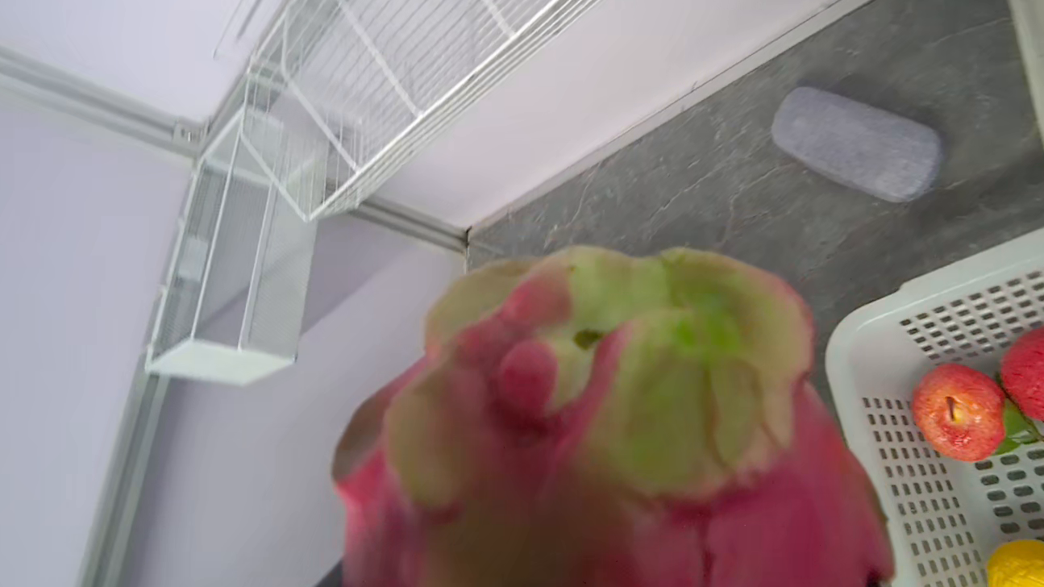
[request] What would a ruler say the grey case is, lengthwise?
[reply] 0.156 m.
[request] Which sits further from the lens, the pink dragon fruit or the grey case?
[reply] The grey case.
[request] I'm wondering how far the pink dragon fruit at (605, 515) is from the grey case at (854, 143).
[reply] 0.487 m.
